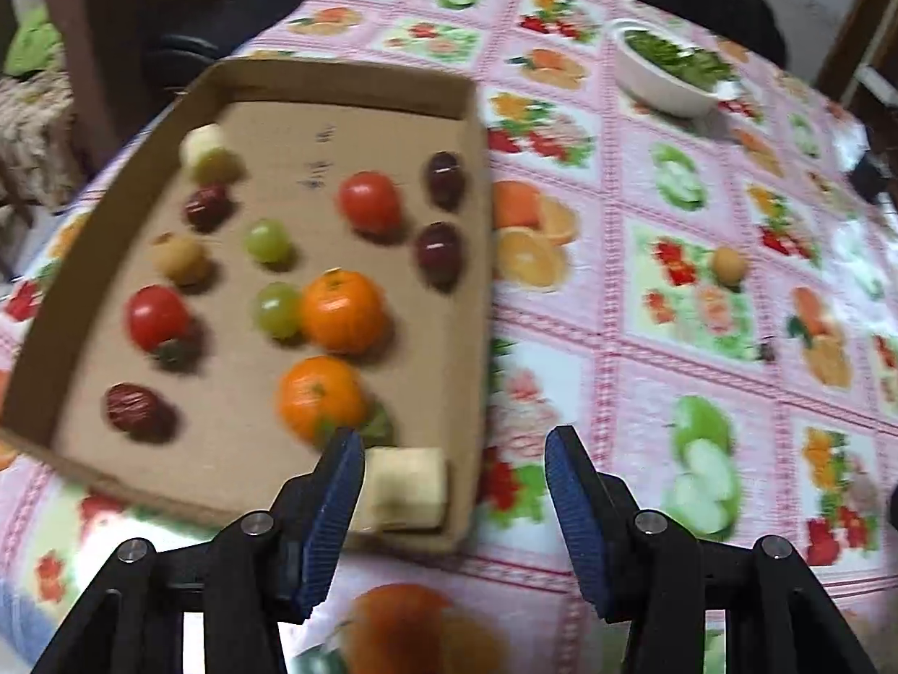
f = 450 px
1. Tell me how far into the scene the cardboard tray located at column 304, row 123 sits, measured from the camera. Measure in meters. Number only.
0.285
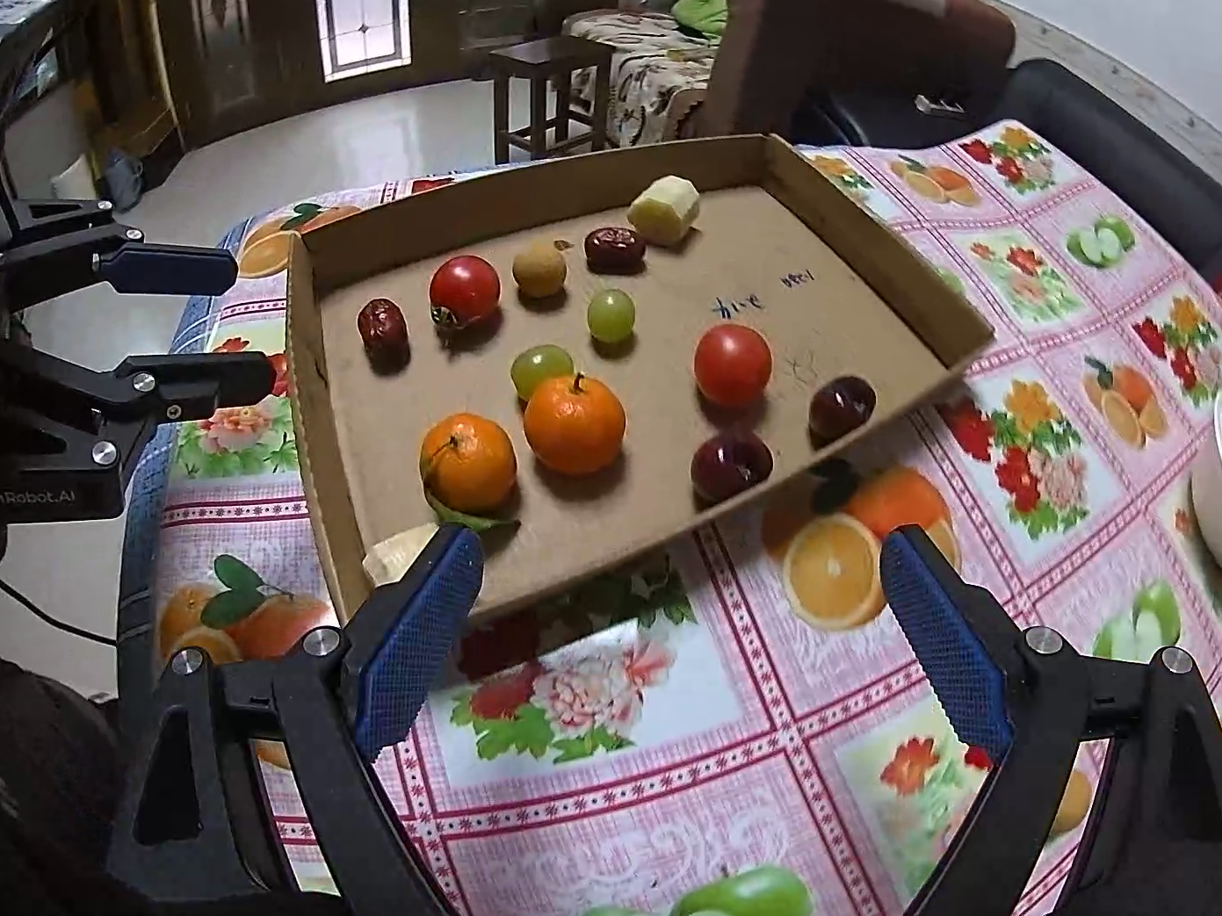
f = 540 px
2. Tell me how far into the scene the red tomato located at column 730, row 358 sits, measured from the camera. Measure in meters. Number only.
0.212
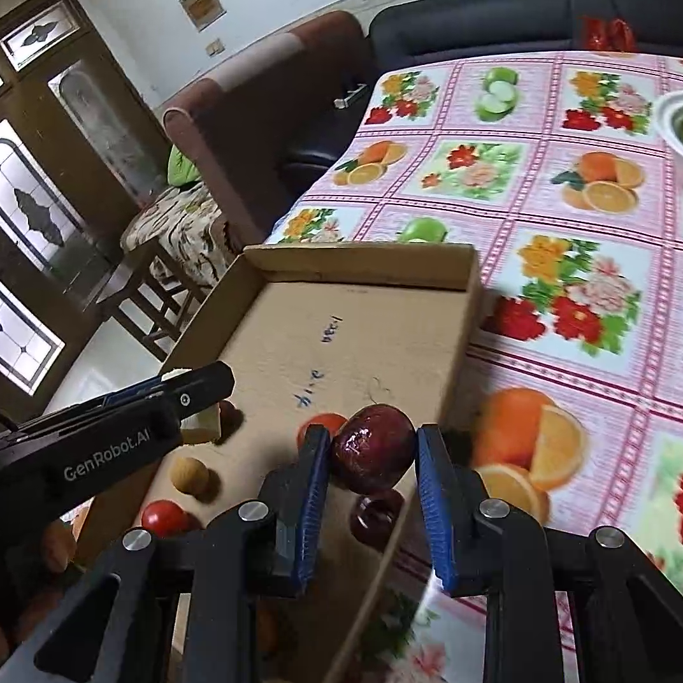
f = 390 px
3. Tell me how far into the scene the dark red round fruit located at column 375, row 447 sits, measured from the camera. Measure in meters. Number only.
0.109
